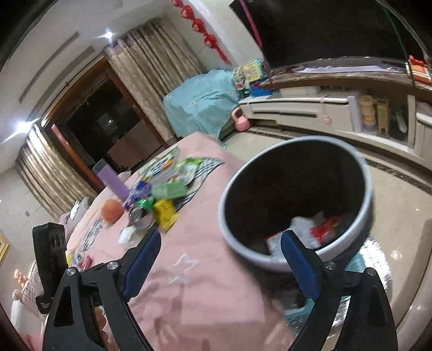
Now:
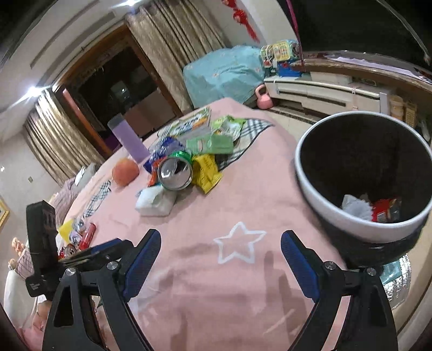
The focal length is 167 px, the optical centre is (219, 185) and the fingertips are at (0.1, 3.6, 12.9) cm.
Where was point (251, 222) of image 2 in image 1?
[191, 253]
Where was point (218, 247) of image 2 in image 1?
[169, 272]
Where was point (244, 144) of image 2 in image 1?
[197, 185]
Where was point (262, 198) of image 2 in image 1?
[200, 233]
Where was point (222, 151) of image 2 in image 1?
[176, 196]
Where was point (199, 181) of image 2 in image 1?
[160, 222]
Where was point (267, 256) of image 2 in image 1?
[199, 278]
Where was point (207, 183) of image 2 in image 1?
[166, 223]
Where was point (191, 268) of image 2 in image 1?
[153, 287]
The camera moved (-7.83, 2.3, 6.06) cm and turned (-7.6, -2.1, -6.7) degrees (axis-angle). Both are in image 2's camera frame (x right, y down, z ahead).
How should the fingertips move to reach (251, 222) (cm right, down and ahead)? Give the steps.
Match in image 1: (191, 253)
Lens distortion: too large to triangulate
Depth by eye ≈ 18.0 cm
Right of the camera ≈ 3.6 cm
Down from the camera ≈ 4.2 cm
Offset = (right, down, depth) - fingertips = (3.6, 4.2, 18.0) - (0.1, 3.6, 12.9) = (3.5, 0.6, 5.1) cm
Is that point where the fingertips would close? no
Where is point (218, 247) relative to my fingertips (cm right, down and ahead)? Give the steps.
Match in image 1: (169, 272)
Lens distortion: too large to triangulate
Depth by eye ≈ 17.6 cm
Right of the camera ≈ -0.1 cm
Down from the camera ≈ 6.9 cm
Offset = (right, down, depth) - fingertips = (-0.1, 6.9, 17.6) - (0.1, 3.6, 12.9) = (-0.2, 3.3, 4.7) cm
Is that point where the fingertips would close? no
